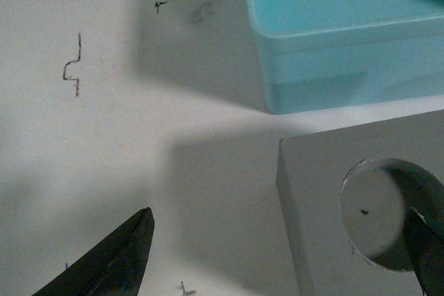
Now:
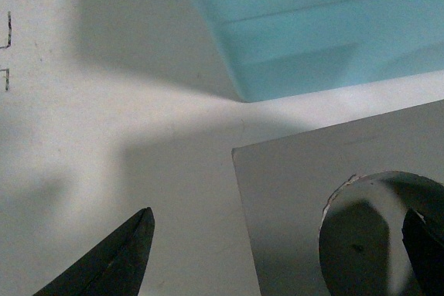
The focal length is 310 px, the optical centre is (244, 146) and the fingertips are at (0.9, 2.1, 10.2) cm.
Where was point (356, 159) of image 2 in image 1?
[365, 149]
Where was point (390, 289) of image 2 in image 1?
[386, 240]
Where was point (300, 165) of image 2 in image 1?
[327, 151]
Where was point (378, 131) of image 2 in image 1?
[380, 132]
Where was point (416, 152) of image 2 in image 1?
[406, 146]
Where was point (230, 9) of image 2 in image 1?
[282, 46]
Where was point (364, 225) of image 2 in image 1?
[369, 196]
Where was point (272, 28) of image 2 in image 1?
[307, 60]
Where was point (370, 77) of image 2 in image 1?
[372, 98]
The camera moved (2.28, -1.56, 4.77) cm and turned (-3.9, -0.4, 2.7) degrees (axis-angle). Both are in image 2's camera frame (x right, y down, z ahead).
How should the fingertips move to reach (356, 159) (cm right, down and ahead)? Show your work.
In image 1: (365, 149)
Lens distortion: small
Corrected for the turn = (365, 149) rotated by (3.9, 0.4, -2.7) degrees = (367, 122)
Parallax in y = 122 − 159 = -37 px
Pixels from centre = 122 − 146 = -24 px
Depth = (focal length × move down − pixels from centre × move ahead) / parallax = (310 × (-1.56) − (-24) × 4.77) / (-37) = (-483.6 − (-114.48)) / (-37) = -369.12 / (-37) = 10.0 cm
Right of the camera = (x − centre x) × depth / focal length = (356 − 244) × 10.0 / 310 = 3.6 cm
Down from the camera = (y − centre y) × depth / focal length = (159 − 146) × 10.0 / 310 = 0.4 cm
From the fingertips = (right, down, depth) − fingertips = (3.6, 0.4, 10.0) − (0.9, 2.1, 10.2) = (2.7, -1.7, -0.2) cm
If I closed now, would that point be between the fingertips? maybe
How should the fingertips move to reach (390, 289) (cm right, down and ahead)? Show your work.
In image 1: (386, 240)
Lens distortion: small
Corrected for the turn = (386, 240) rotated by (3.9, 0.4, -2.7) degrees = (390, 211)
Parallax in y = 211 − 289 = -78 px
Pixels from centre = 211 − 146 = 65 px
Depth = (focal length × move down − pixels from centre × move ahead) / parallax = (310 × (-1.56) − 65 × 4.77) / (-78) = (-483.6 − 310.05) / (-78) = -793.65 / (-78) = 10.2 cm
Right of the camera = (x − centre x) × depth / focal length = (390 − 244) × 10.2 / 310 = 4.8 cm
Down from the camera = (y − centre y) × depth / focal length = (289 − 146) × 10.2 / 310 = 4.7 cm
From the fingertips = (right, down, depth) − fingertips = (4.8, 4.7, 10.2) − (0.9, 2.1, 10.2) = (3.9, 2.6, 0.0) cm
If I closed now, would that point be between the fingertips? no
